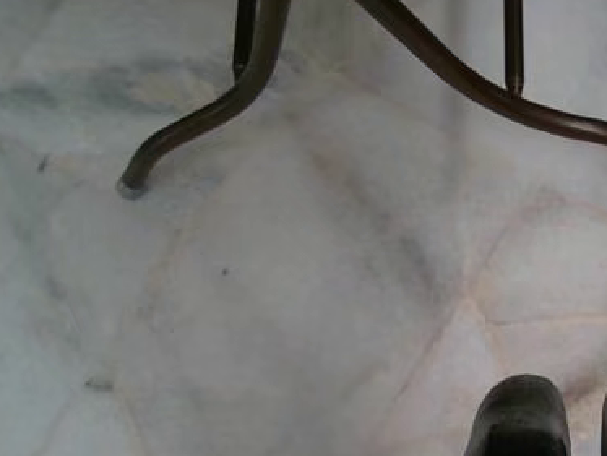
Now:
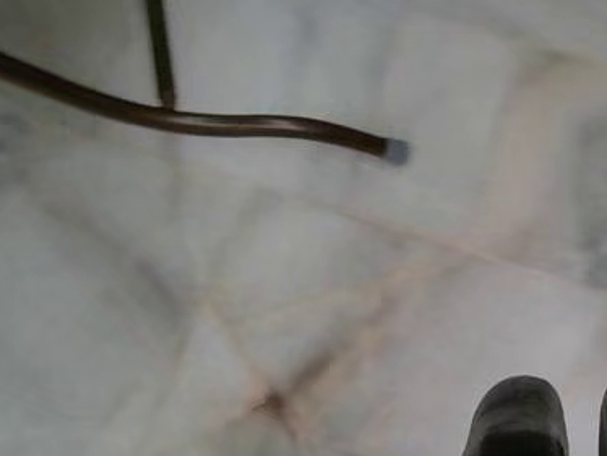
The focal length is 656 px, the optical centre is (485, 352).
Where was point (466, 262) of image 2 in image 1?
out of view
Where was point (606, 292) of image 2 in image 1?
out of view
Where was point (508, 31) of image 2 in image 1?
out of view
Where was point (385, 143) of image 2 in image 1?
out of view
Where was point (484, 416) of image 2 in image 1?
on the gripper
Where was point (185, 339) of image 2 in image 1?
[445, 327]
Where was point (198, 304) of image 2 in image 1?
[464, 293]
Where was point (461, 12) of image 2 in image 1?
out of view
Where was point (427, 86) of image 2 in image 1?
out of view
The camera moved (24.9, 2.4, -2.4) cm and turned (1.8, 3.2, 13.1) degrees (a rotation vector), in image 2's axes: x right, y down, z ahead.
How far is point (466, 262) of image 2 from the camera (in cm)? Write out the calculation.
Same point in image 1: out of view, so can't triangulate
Depth by eye ≈ 71.3 cm
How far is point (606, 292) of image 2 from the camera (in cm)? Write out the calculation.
Same point in image 1: out of view, so can't triangulate
Depth by eye ≈ 69.1 cm
